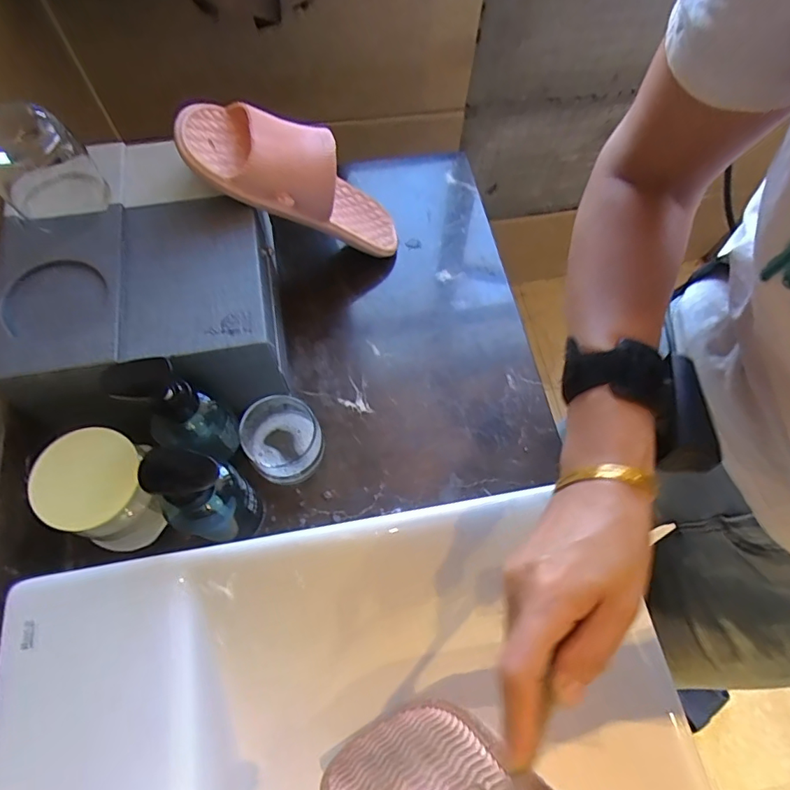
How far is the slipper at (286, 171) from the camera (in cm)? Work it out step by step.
Edges: (173, 133), (394, 224)
Actual size parallel to the image plane: about 25.0 cm
Apparent size = sqrt((394 - 173)^2 + (224 - 133)^2) = 239 px
Focal length: about 500 px
Depth = focal length * actual size / apparent size = 500 * 25.0 / 239 = 52.3 cm
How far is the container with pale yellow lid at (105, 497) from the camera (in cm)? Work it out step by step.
Edges: (28, 501), (158, 502)
Actual size parallel to the image plane: about 11.4 cm
Apparent size = sqrt((158 - 28)^2 + (502 - 501)^2) = 130 px
Depth = focal length * actual size / apparent size = 500 * 11.4 / 130 = 43.8 cm
